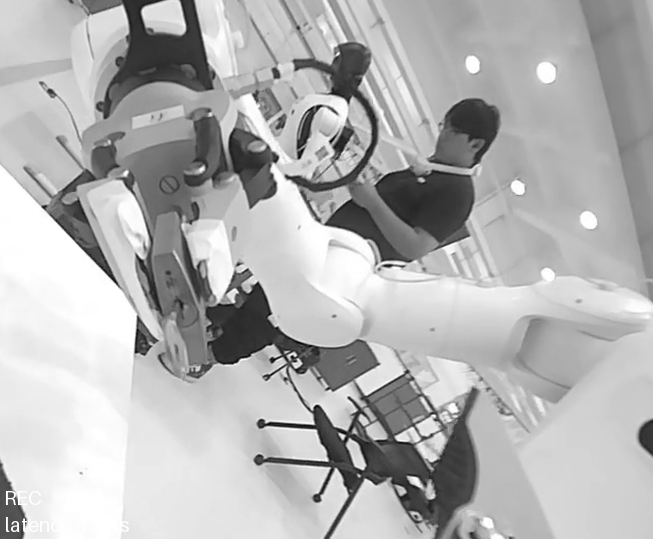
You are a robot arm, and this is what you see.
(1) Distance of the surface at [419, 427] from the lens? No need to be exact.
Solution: Approximately 4.9 metres.
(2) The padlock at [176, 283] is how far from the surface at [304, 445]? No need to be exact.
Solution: It comes to 3.8 metres.
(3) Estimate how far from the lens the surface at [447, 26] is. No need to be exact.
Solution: I'd estimate 5.6 metres.
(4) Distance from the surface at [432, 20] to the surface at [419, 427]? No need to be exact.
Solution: roughly 4.0 metres
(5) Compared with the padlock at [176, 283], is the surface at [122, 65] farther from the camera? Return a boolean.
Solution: True
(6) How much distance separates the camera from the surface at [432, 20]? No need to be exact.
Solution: It's about 5.7 metres away.
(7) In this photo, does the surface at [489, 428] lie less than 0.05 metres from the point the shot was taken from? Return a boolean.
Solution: False
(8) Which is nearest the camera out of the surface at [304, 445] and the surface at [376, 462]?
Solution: The surface at [376, 462], by the look of it.
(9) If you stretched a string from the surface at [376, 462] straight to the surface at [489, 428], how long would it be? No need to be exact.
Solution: Around 3.0 metres.
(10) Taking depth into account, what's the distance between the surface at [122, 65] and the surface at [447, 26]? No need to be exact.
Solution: Somewhere around 5.9 metres.
